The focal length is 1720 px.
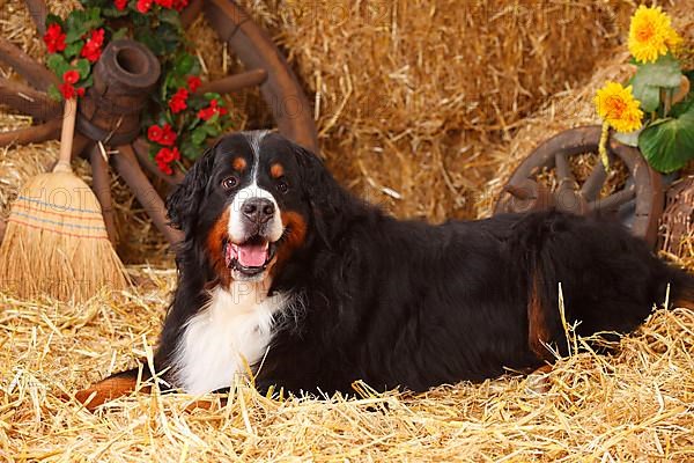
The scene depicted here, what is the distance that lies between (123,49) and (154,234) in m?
1.53

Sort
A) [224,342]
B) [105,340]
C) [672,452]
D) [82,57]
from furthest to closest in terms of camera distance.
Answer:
[82,57], [105,340], [224,342], [672,452]

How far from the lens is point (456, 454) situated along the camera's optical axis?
4977mm

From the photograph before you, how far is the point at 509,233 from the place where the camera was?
269 inches

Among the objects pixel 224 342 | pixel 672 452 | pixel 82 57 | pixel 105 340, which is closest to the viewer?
pixel 672 452

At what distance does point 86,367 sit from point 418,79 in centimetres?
372

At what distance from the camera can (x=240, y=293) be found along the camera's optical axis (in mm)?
5951

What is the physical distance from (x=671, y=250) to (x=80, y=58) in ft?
10.3

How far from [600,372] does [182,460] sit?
1.78 m

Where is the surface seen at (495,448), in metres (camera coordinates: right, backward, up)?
(0.44, -5.05, -0.64)

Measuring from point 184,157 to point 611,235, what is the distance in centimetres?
333

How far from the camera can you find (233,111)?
33.5 ft

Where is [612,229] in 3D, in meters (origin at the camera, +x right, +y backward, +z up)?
(1.09, -7.07, 0.01)

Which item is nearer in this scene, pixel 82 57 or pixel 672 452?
pixel 672 452

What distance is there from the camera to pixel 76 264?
845 cm

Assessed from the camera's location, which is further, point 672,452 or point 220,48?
point 220,48

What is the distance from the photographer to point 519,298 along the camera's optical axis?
6699mm

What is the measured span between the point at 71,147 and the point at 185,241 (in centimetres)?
280

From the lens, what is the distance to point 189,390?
19.8 feet

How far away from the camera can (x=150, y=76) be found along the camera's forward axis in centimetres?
875

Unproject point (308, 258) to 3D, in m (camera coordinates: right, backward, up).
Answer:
(-0.14, -6.02, -0.10)

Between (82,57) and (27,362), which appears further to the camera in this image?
(82,57)

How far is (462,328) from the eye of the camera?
21.4 ft
